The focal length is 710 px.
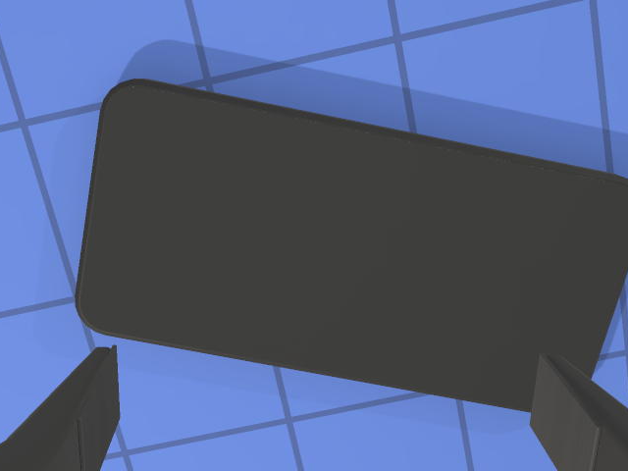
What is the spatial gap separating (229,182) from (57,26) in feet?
0.204

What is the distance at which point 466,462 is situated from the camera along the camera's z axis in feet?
0.753

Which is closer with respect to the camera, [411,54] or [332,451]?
[411,54]

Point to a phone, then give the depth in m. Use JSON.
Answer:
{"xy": [347, 245], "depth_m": 0.200}

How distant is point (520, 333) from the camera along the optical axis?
21.0 cm

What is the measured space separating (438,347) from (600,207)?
2.35 inches

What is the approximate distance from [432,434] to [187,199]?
0.350 ft

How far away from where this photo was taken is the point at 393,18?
194 millimetres

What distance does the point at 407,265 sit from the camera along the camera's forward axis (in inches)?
7.99

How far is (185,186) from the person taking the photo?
194mm

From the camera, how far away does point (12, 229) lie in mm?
202

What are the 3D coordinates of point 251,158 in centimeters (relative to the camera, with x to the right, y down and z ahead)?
(-1.7, -2.1, 19.3)

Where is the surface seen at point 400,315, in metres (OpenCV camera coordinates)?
(0.025, 0.023, 0.207)

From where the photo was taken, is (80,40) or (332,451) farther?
(332,451)

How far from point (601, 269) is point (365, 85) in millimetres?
85

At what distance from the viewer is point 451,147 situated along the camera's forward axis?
0.641 ft

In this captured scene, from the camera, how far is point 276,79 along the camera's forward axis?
196 mm
